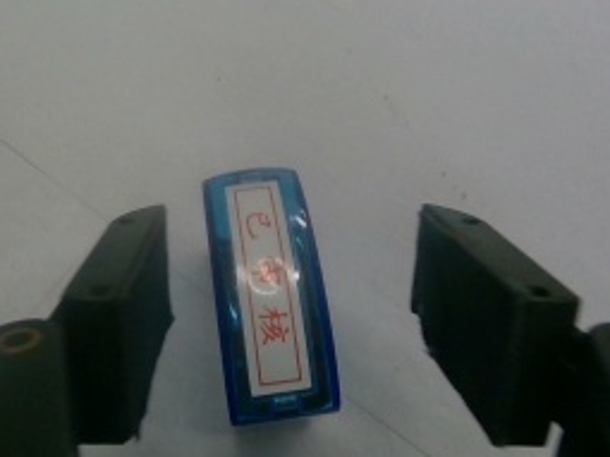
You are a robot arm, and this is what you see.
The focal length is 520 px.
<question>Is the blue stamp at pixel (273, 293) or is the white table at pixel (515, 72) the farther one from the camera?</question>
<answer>the white table</answer>
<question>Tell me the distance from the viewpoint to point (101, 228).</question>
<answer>roughly 15.0 centimeters</answer>
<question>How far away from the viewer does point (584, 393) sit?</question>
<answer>roughly 6.9 centimeters</answer>
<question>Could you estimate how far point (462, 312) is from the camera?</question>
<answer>roughly 8.7 centimeters</answer>
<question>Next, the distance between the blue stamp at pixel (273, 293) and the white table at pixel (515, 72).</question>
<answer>roughly 13.6 centimeters</answer>
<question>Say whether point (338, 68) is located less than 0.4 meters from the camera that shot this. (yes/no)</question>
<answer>yes</answer>
